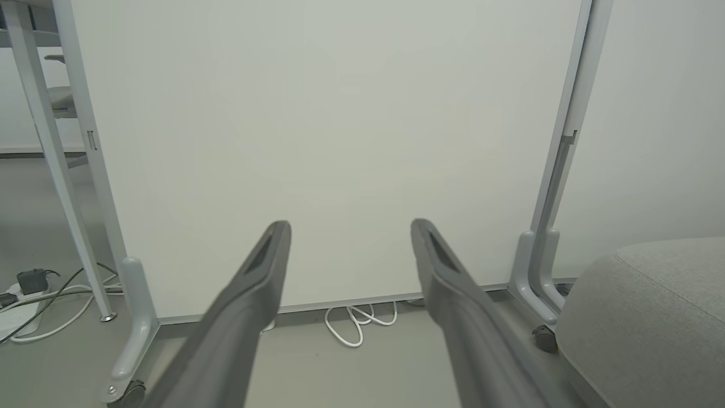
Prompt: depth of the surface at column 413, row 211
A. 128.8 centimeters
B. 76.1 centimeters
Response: B. 76.1 centimeters

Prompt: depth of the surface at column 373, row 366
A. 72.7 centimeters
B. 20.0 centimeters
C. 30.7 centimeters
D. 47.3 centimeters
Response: A. 72.7 centimeters

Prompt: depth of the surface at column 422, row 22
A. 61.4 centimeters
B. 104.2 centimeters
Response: A. 61.4 centimeters

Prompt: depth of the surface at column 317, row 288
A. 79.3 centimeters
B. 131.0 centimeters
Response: A. 79.3 centimeters

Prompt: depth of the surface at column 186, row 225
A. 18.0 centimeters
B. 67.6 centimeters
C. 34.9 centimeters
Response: B. 67.6 centimeters

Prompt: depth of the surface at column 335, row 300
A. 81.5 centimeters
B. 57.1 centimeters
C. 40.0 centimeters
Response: A. 81.5 centimeters

